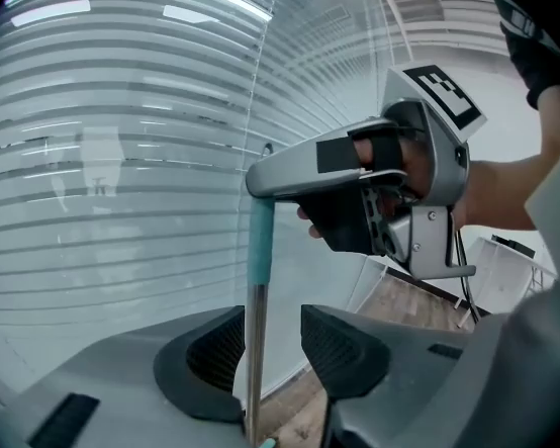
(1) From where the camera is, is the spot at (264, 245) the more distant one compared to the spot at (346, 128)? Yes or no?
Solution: yes
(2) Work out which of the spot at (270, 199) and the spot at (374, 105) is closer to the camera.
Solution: the spot at (270, 199)
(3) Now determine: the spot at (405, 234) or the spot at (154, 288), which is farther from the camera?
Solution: the spot at (154, 288)
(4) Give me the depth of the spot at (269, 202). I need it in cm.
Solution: 11.0 centimeters
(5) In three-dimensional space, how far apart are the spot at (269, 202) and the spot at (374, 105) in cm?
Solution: 51.6 centimeters
